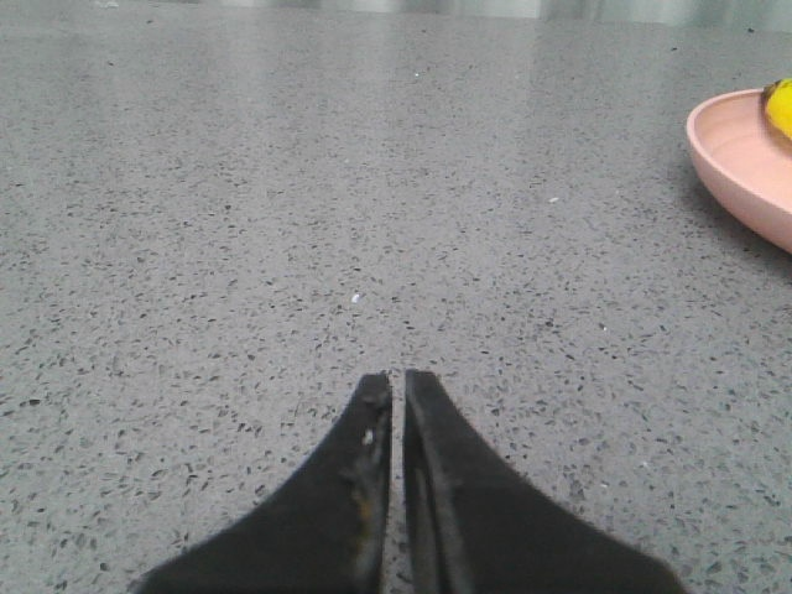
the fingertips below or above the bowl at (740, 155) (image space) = below
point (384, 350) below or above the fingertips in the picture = above
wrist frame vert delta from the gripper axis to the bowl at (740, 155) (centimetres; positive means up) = 1.7
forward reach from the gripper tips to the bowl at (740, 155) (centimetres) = 22.1
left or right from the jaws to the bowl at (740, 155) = right
